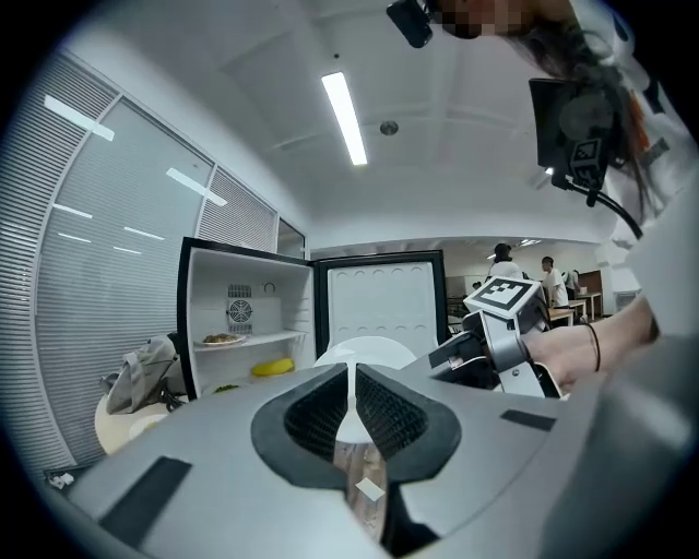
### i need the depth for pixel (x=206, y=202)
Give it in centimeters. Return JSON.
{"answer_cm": 114.3}

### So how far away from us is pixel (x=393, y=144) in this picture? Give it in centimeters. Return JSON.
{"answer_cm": 225.4}

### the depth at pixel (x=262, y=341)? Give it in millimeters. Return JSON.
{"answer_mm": 441}

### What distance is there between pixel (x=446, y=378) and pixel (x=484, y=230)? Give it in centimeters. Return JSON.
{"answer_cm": 338.3}

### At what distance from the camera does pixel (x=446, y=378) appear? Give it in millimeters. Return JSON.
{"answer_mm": 130}

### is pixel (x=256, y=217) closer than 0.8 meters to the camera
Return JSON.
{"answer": false}

